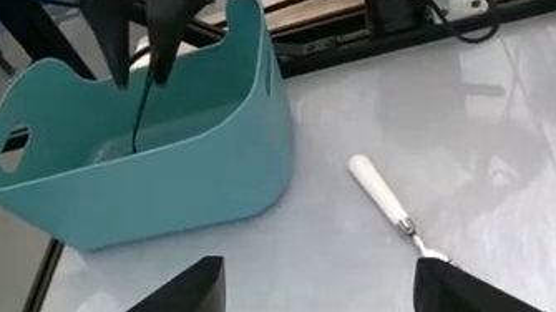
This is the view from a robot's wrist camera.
### Let me know whether the spot at column 392, row 291 is farther from the camera than 900mm.
Nope.

### In terms of distance to the camera, which is greater: the spot at column 445, row 102 or the spot at column 183, row 9?
The spot at column 445, row 102.

### what is distance between the spot at column 445, row 102 and the spot at column 221, row 67
(in millimeters)
212mm.

### Which one is farther, camera-wise: the spot at column 254, row 309 or the spot at column 221, row 67?
The spot at column 221, row 67.

### hey which is further back, the spot at column 234, row 224 or the spot at column 133, row 112
The spot at column 133, row 112.

### Compute the norm of the vector from the spot at column 234, row 224 to the spot at column 133, row 112. (in millimeters)
191mm.

### distance from the spot at column 254, row 309 to the spot at column 392, row 291? (in millimeters)
105mm.

